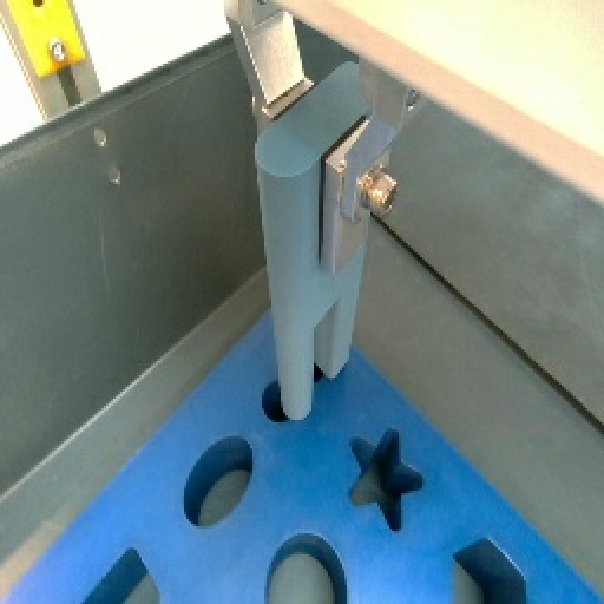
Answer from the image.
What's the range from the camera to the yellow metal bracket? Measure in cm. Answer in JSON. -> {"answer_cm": 23.0}
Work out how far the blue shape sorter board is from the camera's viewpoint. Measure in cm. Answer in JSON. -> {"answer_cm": 26.3}
